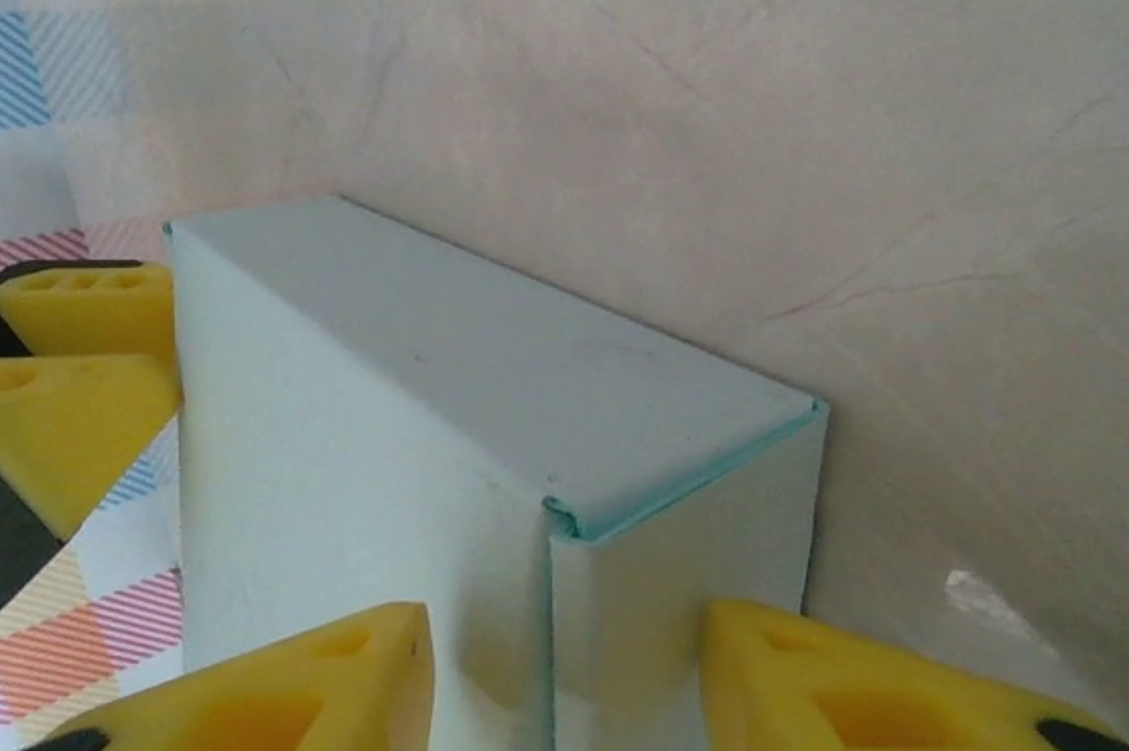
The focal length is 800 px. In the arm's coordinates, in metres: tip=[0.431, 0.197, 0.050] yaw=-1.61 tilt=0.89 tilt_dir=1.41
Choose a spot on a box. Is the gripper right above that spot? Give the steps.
Box: at (500, 380)
Going straight down, the gripper lands at: (563, 642)
Gap right in the picture ≈ -0.023 m
Gap up in the picture ≈ 0.024 m
Picture right, in the arm's axes = (cos(yaw), sin(yaw)) = (cos(-1.61), sin(-1.61)) = (-0.039, -0.999)
Picture up, in the arm's axes = (-sin(yaw), cos(yaw)) = (0.999, -0.039)
Move = gap right * picture right + gap up * picture up = -0.023 * (-0.039, -0.999) + 0.024 * (0.999, -0.039) = (0.025, 0.022) m
New position = tip + move = (0.431, 0.197) + (0.025, 0.022) = (0.456, 0.219) m
Length of the move = sqrt(0.025^2 + 0.022^2) = 0.033 m
Lined up (within 0.02 m)? 0.033 >= 0.02, so no
